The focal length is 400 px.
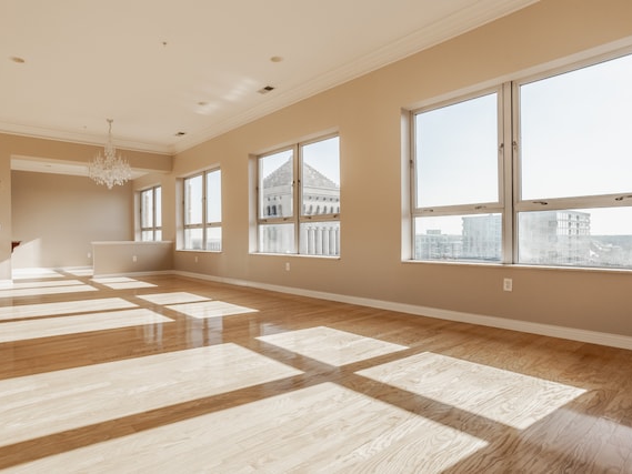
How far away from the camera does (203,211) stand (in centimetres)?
821

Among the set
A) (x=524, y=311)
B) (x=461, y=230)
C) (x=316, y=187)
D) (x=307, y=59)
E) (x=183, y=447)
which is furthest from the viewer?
(x=316, y=187)

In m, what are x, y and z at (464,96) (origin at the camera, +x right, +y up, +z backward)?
(1.48, 1.40, -3.95)

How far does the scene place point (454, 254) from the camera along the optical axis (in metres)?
4.02

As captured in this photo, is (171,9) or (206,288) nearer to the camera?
(171,9)

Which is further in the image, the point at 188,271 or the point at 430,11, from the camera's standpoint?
the point at 188,271

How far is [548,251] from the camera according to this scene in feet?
11.1

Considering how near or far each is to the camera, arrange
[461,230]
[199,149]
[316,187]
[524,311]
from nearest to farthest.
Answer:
[524,311], [461,230], [316,187], [199,149]

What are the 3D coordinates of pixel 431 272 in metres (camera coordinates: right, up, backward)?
(1.17, -0.36, -4.02)

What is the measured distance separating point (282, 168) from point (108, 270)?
15.2ft

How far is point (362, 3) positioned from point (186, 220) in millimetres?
6498

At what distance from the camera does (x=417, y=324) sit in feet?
12.1

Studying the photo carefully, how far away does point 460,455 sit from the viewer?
1.51 m

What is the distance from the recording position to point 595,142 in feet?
10.3

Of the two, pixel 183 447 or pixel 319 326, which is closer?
pixel 183 447

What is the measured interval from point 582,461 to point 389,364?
121 cm

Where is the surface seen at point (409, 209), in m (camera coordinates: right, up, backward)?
(1.03, 0.31, -4.38)

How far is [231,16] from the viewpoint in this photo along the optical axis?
372cm

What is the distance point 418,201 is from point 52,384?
3.55 meters

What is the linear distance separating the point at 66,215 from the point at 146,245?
3.43 m

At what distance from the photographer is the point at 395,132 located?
4.36 meters

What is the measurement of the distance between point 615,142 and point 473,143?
116 centimetres

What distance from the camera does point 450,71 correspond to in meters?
3.88
